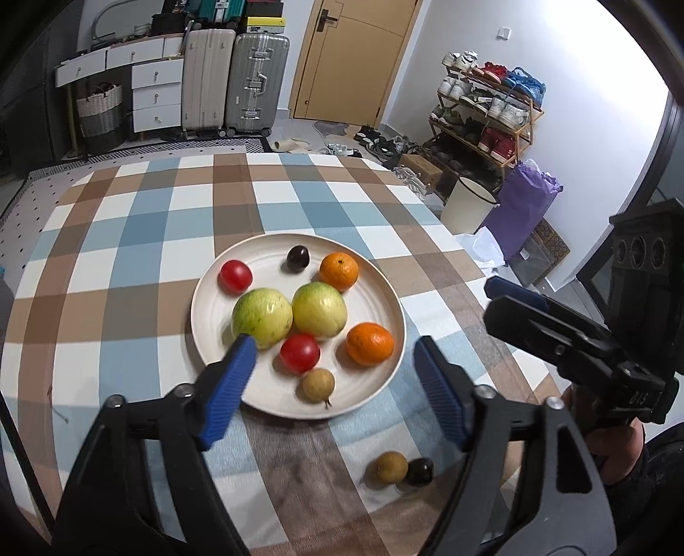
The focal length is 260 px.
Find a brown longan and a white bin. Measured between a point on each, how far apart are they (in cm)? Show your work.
Brown longan: at (317, 385), depth ≈ 18.2 cm
White bin: at (468, 205), depth ≈ 113.7 cm
Offset in the image plane ≈ 76.9 cm
Depth offset = 113.7 − 18.2 = 95.5 cm
Distance = √(offset in the image plane² + depth offset²) = √(76.9² + 95.5²) = 122.6 cm
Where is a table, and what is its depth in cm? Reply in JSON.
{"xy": [128, 240], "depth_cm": 25.0}
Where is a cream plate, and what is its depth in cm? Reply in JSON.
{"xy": [387, 295], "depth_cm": 27.0}
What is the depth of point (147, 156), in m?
1.151
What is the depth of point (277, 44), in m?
1.115
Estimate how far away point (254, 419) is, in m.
0.173
